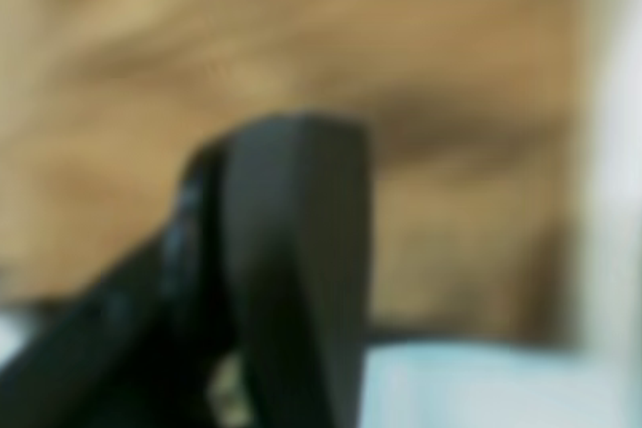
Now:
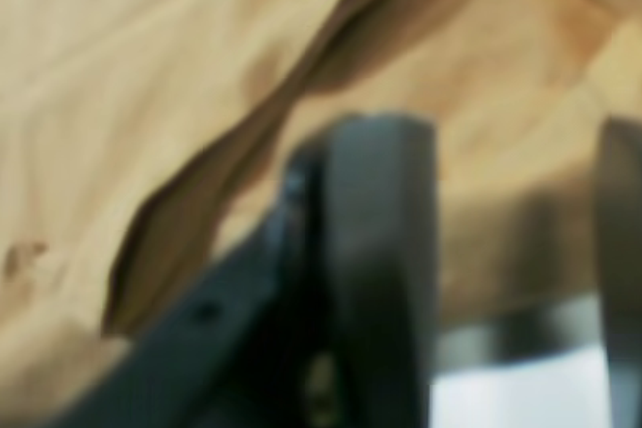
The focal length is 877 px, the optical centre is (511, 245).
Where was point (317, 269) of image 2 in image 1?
on the gripper
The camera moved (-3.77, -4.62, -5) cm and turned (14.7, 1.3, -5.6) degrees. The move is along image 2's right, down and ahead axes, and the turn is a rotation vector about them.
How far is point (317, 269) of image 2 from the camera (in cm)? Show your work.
Match in image 1: it moves with the camera, so can't triangulate
Estimated depth ~ 8.9 cm
